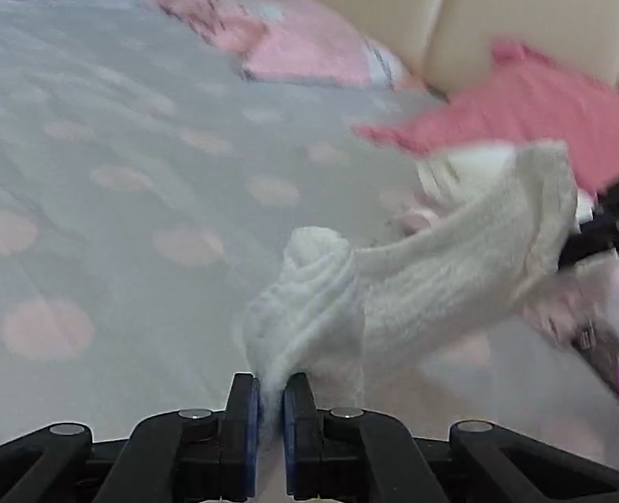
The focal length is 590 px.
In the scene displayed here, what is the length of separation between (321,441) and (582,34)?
118.7cm

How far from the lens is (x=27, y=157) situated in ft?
2.095

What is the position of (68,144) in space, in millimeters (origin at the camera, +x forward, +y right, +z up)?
(686, -301, 134)

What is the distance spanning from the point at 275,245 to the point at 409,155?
16.63 inches

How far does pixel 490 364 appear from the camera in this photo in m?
0.516

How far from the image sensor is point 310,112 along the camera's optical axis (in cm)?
100.8

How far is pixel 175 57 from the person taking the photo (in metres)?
1.138

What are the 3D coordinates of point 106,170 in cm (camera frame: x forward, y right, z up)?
(65.4, -23.5, 9.5)

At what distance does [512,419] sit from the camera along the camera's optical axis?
46.0 centimetres

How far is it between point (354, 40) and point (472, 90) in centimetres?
38.5

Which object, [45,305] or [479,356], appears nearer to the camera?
[45,305]

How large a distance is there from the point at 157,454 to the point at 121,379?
331 mm

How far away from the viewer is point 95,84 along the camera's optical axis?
2.924 ft

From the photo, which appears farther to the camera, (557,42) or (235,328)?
(557,42)

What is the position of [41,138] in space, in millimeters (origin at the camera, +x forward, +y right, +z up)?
(689, -341, 146)

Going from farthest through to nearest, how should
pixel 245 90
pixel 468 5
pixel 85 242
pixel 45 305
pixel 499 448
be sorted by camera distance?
pixel 468 5 → pixel 245 90 → pixel 85 242 → pixel 45 305 → pixel 499 448

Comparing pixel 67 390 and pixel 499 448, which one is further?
pixel 67 390

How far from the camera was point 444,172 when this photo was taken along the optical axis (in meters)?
0.651

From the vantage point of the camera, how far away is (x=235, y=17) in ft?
4.199

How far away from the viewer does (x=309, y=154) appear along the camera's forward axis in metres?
0.834

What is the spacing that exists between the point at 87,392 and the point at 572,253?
1.055 feet

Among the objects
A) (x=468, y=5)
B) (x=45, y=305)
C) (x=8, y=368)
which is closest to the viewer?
(x=8, y=368)

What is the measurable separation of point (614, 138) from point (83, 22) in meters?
1.156
